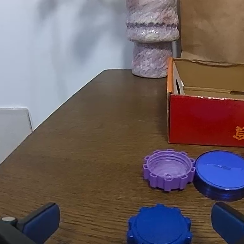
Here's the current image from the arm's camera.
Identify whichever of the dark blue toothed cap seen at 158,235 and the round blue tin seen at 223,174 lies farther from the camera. round blue tin
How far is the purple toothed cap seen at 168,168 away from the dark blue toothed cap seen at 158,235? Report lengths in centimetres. 8.5
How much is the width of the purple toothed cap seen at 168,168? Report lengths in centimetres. 5.3
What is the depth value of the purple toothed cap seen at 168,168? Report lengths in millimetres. 244
